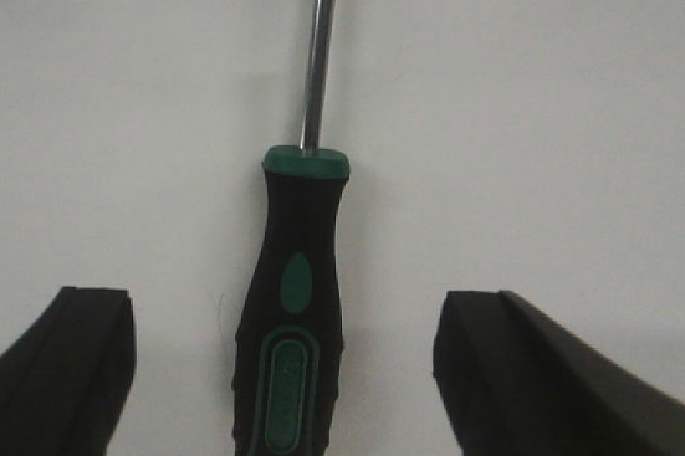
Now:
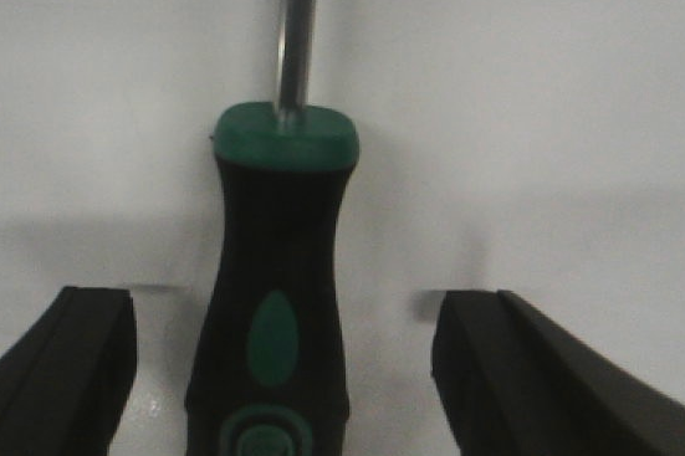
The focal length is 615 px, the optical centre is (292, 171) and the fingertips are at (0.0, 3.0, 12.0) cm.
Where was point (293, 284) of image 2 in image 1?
[310, 249]
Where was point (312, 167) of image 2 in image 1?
[321, 175]
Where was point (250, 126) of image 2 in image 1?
[285, 153]
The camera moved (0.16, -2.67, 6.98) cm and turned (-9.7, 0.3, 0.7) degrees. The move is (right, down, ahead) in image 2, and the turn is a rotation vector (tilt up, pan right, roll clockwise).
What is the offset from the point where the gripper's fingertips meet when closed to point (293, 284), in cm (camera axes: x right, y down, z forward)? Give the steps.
Match in image 1: (310, 249)
Lens distortion: small
Without the rotation = (310, 249) rotated by (9.7, -0.3, -0.7) degrees = (307, 144)
Parallax in y = 144 - 284 = -140 px
Pixels from centre = 144 - 171 = -27 px
Depth = (focal length · move down - pixels from centre · move ahead) / parallax = (615 · (-2.67) - (-27) · 6.98) / (-140) = (-1642.05 - (-188.46)) / (-140) = -1453.59 / (-140) = 10.4 cm
Right of the camera = (x - centre x) · depth / focal length = (293 - 292) · 10.4 / 615 = 0.0 cm
Down from the camera = (y - centre y) · depth / focal length = (284 - 171) · 10.4 / 615 = 1.9 cm
From the fingertips = (right, down, depth) - fingertips = (0.0, 1.9, 10.4) - (0.0, 3.0, 12.0) = (0.0, -1.1, -1.6) cm
Between the fingers? maybe
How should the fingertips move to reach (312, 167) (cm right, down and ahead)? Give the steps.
Match in image 1: (321, 175)
Lens distortion: small
Without the rotation = (321, 175) rotated by (9.7, -0.3, -0.7) degrees = (318, 70)
Parallax in y = 70 - 167 = -97 px
Pixels from centre = 70 - 171 = -101 px
Depth = (focal length · move down - pixels from centre · move ahead) / parallax = (615 · (-2.67) - (-101) · 6.98) / (-97) = (-1642.05 - (-704.98)) / (-97) = -937.07 / (-97) = 9.7 cm
Right of the camera = (x - centre x) · depth / focal length = (312 - 292) · 9.7 / 615 = 0.3 cm
Down from the camera = (y - centre y) · depth / focal length = (167 - 171) · 9.7 / 615 = -0.1 cm
From the fingertips = (right, down, depth) - fingertips = (0.3, -0.1, 9.7) - (0.0, 3.0, 12.0) = (0.3, -3.1, -2.3) cm
Between the fingers? no
